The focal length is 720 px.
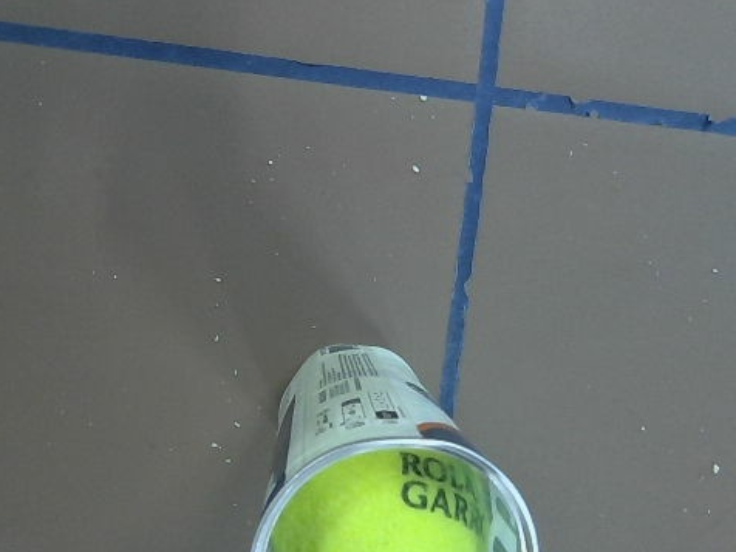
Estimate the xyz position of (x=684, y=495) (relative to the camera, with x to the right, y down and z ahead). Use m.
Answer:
(0.182, 0.126, 0.409)

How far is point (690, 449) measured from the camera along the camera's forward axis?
1.339 ft

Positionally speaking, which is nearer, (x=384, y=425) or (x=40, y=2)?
(x=384, y=425)

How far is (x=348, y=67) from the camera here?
0.382 metres

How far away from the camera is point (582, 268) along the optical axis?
1.304ft

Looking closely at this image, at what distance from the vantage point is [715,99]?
0.398 metres

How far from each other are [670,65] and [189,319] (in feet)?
0.967

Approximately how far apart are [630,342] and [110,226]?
0.290 meters

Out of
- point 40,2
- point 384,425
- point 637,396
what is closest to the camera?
point 384,425

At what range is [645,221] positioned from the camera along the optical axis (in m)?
0.399

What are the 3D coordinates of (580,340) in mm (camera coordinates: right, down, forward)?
(118, 36, 400)

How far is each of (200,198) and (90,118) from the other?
2.73 inches

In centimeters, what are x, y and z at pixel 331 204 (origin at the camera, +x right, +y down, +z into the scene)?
(-1.9, -3.8, 38.5)

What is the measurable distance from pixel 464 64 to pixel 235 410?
223 mm

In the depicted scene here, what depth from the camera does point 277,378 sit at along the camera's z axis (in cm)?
38.8

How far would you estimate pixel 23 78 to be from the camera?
0.371 m

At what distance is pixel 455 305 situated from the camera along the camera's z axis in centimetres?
39.3

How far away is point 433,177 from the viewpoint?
1.276 ft

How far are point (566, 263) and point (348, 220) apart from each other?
123 mm

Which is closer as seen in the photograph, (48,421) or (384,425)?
(384,425)

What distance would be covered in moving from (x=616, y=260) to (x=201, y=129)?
9.28 inches

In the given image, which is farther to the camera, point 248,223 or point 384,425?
point 248,223

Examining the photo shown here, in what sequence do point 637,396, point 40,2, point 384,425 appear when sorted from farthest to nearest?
point 637,396
point 40,2
point 384,425
